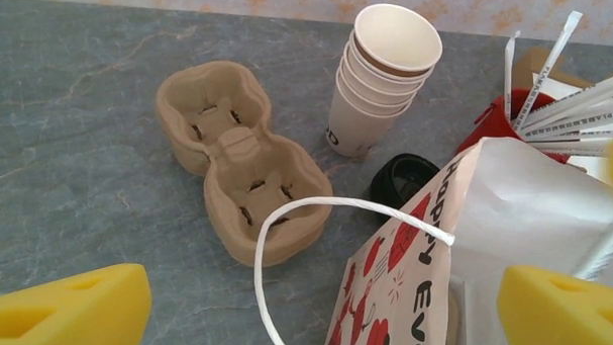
Would rotating the camera to the right push the loose black lid at pixel <404, 179> further from the centre of view?
=> no
Suppose the picture is shown in a mirror. Does the loose black lid at pixel <404, 179> then appear on the right?
=> no
